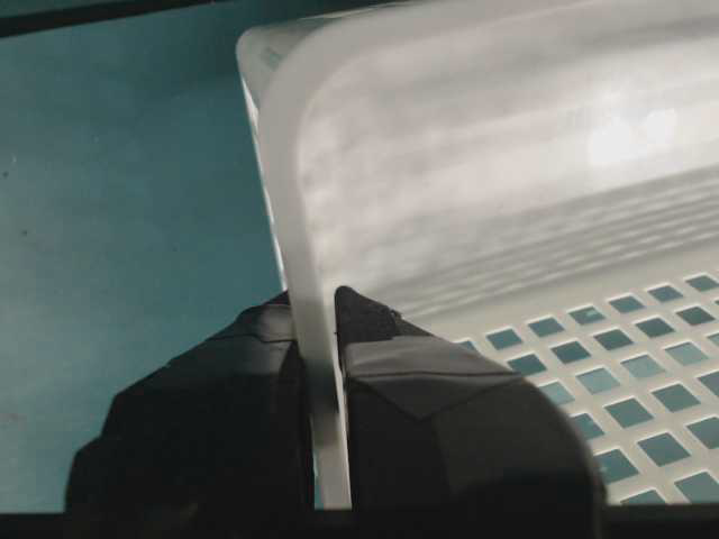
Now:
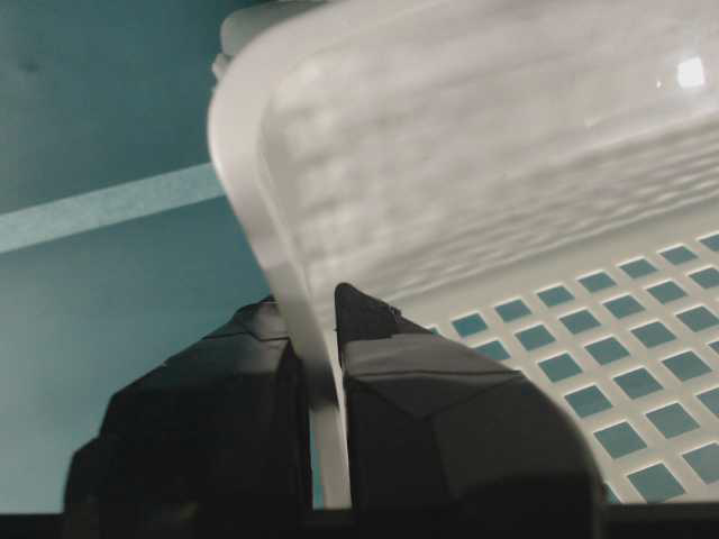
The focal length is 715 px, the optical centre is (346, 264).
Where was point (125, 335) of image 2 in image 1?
out of view
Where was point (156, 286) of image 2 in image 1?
out of view
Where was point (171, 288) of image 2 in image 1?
out of view
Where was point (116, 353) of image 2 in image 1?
out of view
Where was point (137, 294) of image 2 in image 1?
out of view
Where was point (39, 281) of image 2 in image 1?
out of view
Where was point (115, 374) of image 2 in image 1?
out of view
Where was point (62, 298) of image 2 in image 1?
out of view
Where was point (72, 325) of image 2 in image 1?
out of view
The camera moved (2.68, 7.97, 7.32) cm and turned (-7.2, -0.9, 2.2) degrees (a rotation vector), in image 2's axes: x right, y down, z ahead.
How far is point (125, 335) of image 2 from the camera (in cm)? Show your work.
Match in image 1: out of view, so can't triangulate
Estimated depth ~ 25.4 cm
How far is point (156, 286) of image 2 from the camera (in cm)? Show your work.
Match in image 1: out of view, so can't triangulate
Estimated depth ~ 24.9 cm
